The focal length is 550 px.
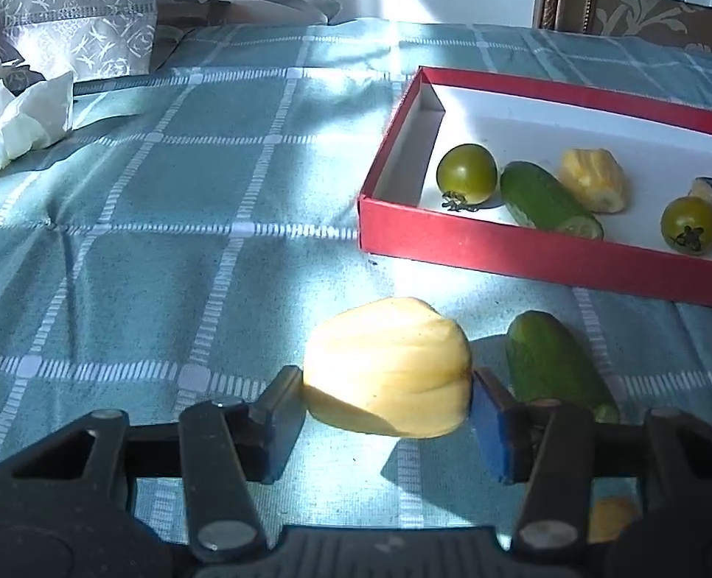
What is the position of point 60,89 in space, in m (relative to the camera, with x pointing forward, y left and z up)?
(0.357, 0.229, 0.147)

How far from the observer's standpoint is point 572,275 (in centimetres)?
26.0

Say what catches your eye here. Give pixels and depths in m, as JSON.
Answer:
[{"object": "patterned bag", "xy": [75, 6], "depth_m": 0.416}, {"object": "worktop", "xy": [149, 234], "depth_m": 0.297}]

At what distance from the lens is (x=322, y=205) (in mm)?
315

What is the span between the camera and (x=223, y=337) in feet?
0.801

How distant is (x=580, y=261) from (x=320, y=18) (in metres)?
0.453

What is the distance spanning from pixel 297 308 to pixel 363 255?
48 mm

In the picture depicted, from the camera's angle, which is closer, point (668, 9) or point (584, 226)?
point (584, 226)

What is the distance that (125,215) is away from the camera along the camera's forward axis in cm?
31.1

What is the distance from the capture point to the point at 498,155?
35.3cm

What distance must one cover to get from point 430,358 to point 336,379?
25 mm

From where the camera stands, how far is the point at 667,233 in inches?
10.76

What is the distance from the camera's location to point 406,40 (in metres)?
0.520

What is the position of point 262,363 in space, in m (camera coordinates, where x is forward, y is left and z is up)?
(0.237, 0.041, -0.033)

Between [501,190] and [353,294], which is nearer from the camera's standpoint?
[353,294]

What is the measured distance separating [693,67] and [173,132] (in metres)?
0.556

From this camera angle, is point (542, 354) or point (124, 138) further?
point (124, 138)

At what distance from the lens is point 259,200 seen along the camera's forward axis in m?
0.320
